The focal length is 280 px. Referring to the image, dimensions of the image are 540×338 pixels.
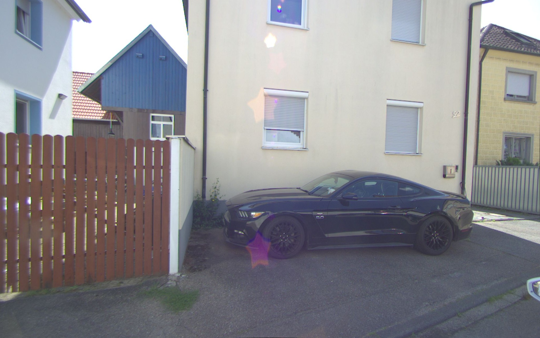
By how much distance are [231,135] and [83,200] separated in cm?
376

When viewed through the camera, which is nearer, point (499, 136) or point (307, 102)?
point (307, 102)

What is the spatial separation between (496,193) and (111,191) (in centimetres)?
1320

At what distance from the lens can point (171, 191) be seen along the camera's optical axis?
11.4 ft

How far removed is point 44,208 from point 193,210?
341cm

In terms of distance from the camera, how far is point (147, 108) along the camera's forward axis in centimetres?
1527

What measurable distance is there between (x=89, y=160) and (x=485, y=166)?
13565 mm

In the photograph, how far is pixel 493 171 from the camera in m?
11.0

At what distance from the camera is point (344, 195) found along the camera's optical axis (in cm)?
441

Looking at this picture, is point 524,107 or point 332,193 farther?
point 524,107

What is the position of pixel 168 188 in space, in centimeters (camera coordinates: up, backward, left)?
(-21, -344, 129)

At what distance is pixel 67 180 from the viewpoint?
3063 millimetres

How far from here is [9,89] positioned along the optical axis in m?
7.25

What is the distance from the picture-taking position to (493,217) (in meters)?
8.58

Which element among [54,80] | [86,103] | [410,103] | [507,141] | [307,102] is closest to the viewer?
[307,102]

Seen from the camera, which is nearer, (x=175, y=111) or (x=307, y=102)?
(x=307, y=102)

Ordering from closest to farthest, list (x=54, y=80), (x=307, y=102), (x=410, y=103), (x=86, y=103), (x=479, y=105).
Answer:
(x=307, y=102), (x=410, y=103), (x=54, y=80), (x=479, y=105), (x=86, y=103)

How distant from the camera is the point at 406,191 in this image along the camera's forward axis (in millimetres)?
4781

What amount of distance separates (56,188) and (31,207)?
284 mm

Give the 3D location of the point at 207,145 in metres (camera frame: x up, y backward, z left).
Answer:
(0.56, -6.42, 1.51)

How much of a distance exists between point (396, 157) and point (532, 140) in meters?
11.0

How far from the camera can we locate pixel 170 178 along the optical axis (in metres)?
3.44

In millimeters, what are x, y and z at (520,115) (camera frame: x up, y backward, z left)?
(2551, -13154, -11818)
